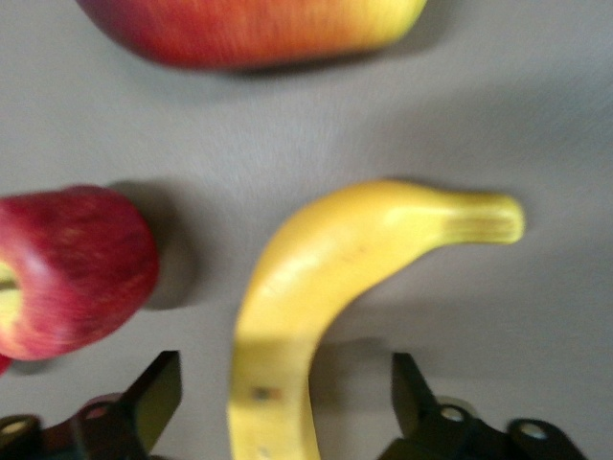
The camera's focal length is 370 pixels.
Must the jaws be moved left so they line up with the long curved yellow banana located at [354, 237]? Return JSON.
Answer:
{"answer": false}
